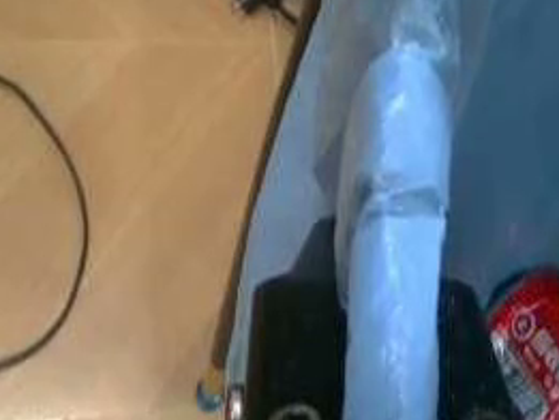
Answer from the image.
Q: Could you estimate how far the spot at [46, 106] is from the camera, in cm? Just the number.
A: 95.1
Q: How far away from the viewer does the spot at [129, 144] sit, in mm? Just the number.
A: 953
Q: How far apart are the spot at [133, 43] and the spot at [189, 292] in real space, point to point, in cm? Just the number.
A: 28.7
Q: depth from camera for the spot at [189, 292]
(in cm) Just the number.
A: 90.5
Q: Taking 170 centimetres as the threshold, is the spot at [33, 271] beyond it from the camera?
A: no
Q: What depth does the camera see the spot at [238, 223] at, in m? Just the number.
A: 0.935
